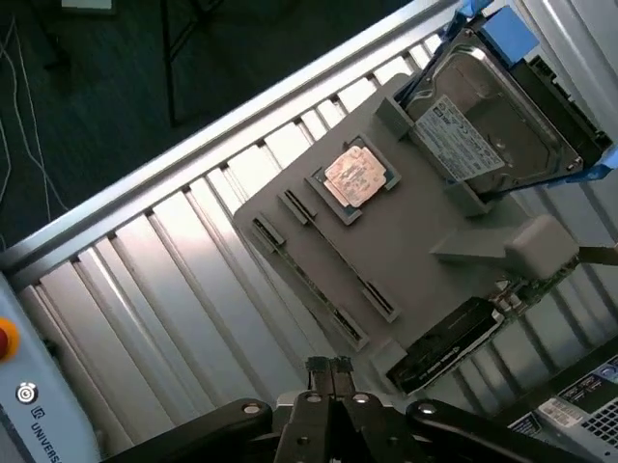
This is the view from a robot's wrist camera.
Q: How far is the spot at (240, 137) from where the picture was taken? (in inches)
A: approximately 13.8 inches
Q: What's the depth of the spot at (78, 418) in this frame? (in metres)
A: approximately 0.305 metres
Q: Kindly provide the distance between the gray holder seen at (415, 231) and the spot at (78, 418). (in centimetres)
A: approximately 32.4 centimetres
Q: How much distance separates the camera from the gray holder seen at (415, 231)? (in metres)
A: approximately 0.342 metres
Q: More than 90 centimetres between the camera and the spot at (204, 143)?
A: no
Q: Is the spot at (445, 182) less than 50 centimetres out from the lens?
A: yes
